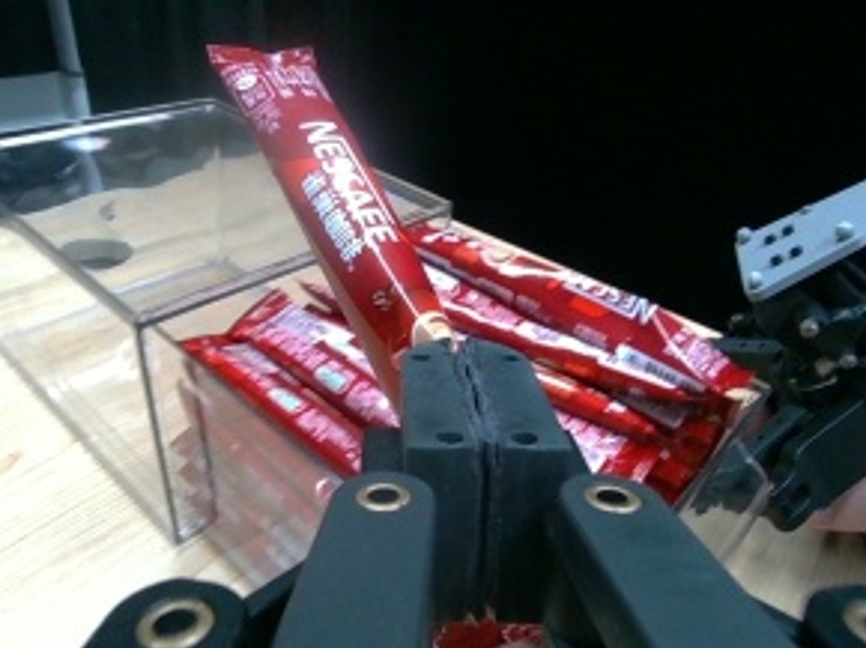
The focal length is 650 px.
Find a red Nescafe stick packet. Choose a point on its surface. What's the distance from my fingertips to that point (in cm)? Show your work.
Where the fingertips would meet: at (449, 401), depth ≈ 11.4 cm
Red Nescafe stick packet: at (589, 309), depth ≈ 23.2 cm
Ahead = object depth - fingertip depth = 23.2 - 11.4 = 11.8 cm
Right of the fingertips ≈ 6.0 cm
Down from the fingertips ≈ -2.5 cm
Straight-line distance = √(ahead² + right² + down²) = √(11.8² + 6.0² + (-2.5)²) = 13.5 cm
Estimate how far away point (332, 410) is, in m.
0.199
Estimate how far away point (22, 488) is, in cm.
28.0
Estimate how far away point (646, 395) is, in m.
0.205
